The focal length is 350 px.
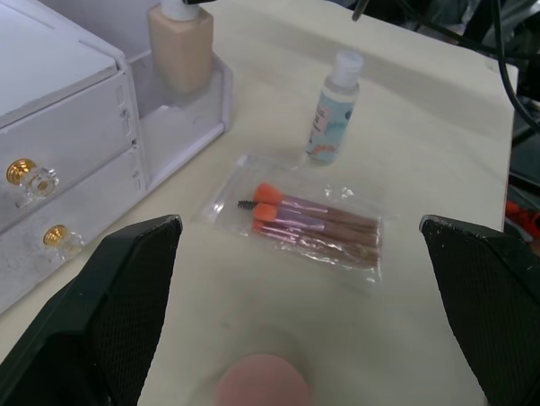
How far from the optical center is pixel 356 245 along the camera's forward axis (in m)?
0.293

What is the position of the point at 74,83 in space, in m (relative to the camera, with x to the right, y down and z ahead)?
(-0.105, -0.064, 0.184)

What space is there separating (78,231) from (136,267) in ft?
0.640

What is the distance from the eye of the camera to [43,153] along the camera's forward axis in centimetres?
18.4

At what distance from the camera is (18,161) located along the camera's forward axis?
174mm

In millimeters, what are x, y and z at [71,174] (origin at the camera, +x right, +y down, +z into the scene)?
(-117, -17, 205)

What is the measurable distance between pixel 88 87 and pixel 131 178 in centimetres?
7.8

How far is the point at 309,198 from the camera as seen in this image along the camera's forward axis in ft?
1.070

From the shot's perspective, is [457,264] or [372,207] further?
[372,207]

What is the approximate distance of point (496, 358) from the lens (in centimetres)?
6.9

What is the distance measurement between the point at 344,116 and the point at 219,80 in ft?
0.390

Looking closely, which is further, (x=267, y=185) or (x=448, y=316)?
(x=267, y=185)

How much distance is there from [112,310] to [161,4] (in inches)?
10.14

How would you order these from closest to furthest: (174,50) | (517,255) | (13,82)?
(517,255) → (13,82) → (174,50)

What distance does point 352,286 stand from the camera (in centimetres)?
27.0

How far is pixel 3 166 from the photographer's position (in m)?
0.169

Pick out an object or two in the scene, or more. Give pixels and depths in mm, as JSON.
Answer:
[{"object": "foundation bottle", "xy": [178, 47], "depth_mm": 263}]

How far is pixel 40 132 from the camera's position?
178 mm
